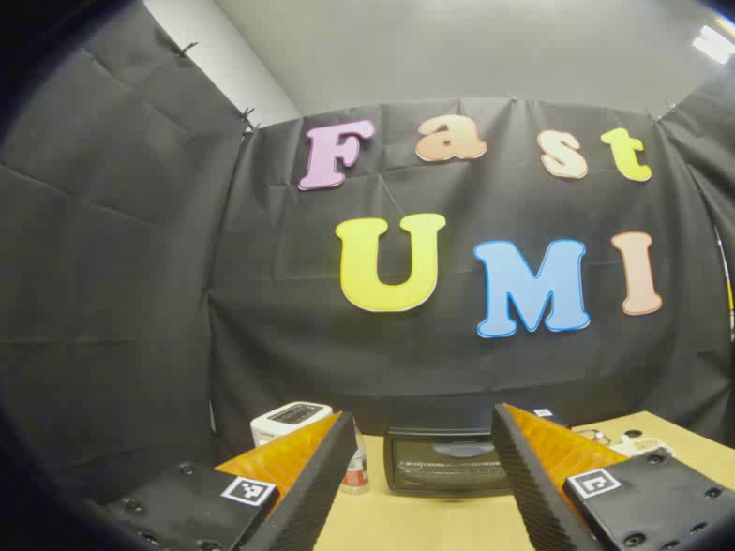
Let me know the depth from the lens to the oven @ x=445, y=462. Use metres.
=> 0.449
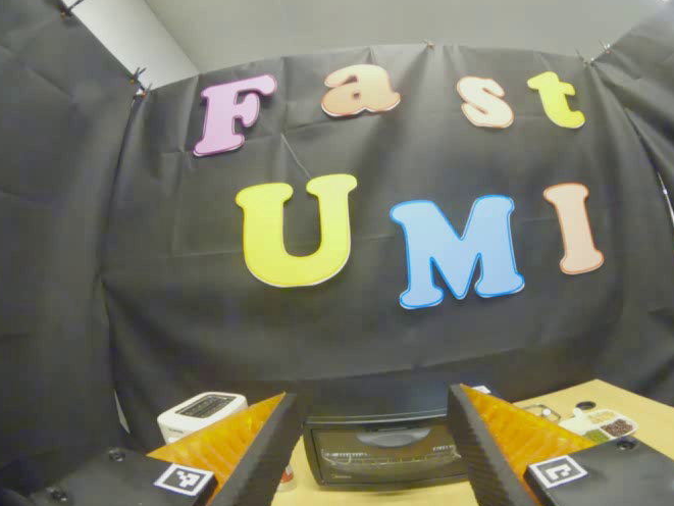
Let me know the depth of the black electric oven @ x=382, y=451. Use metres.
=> 0.439
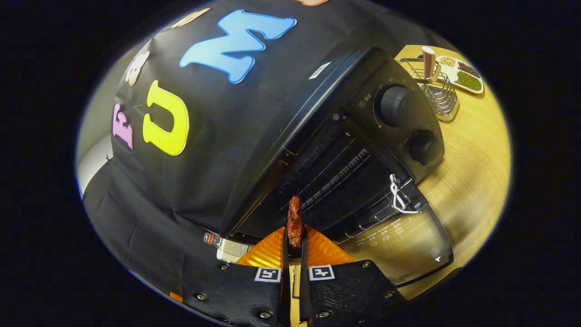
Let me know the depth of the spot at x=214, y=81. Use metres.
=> 0.339
